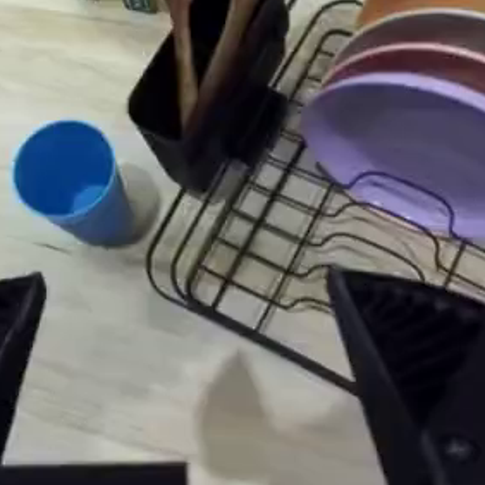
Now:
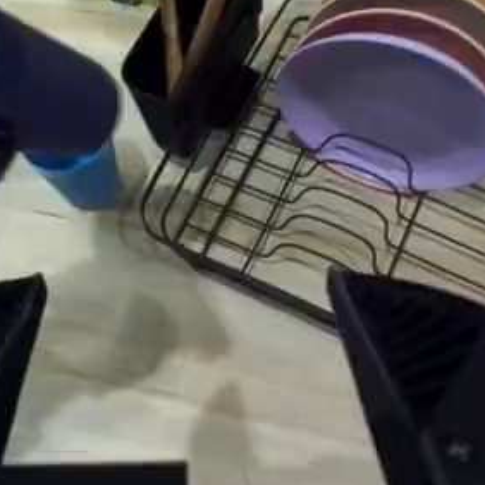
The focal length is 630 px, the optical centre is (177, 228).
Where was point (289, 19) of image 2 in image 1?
[321, 34]
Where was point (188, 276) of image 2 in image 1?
[197, 322]
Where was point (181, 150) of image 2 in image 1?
[196, 186]
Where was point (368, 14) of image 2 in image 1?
[405, 50]
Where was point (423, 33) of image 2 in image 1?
[468, 72]
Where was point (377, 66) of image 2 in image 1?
[417, 106]
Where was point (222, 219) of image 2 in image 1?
[239, 261]
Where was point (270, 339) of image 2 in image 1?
[288, 398]
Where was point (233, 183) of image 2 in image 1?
[252, 221]
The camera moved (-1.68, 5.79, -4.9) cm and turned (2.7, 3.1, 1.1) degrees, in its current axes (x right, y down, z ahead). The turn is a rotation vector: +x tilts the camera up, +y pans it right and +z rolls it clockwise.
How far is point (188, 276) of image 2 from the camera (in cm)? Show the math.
Same point in image 1: (197, 322)
Lens distortion: small
With the camera's turn undone = (197, 322) rotated by (-2.7, -3.1, -1.1) degrees = (165, 352)
Parallax in y = 352 − 276 = 76 px
Pixels from centre = 352 − 228 = 124 px
Depth = (focal length × move down − pixels from centre × move ahead) ÷ parallax = (630 × 5.79 − 124 × (-4.9)) ÷ 76 = (3647.7 − (-607.6)) ÷ 76 = 4255.3 ÷ 76 = 56.0 cm
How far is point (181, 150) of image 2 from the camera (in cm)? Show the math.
Same point in image 1: (196, 186)
Lens distortion: small
With the camera's turn undone = (196, 186) rotated by (-2.7, -3.1, -1.1) degrees = (161, 216)
Parallax in y = 216 − 150 = 66 px
Pixels from centre = 216 − 228 = -12 px
Depth = (focal length × move down − pixels from centre × move ahead) ÷ parallax = (630 × 5.79 − (-12) × (-4.9)) ÷ 66 = (3647.7 − 58.8) ÷ 66 = 3588.9 ÷ 66 = 54.4 cm
